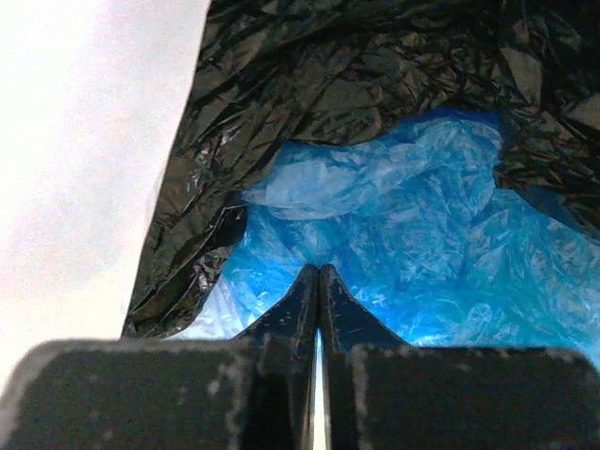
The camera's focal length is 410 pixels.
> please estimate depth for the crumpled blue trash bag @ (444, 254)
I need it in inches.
The camera is 6.0in from the crumpled blue trash bag @ (444, 254).
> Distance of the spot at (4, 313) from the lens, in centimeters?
26.1cm.
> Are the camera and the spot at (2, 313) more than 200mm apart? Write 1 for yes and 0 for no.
1
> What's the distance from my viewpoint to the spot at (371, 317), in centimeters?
Roughly 9.3cm from the viewpoint.
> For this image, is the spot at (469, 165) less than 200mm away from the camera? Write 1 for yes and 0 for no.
1
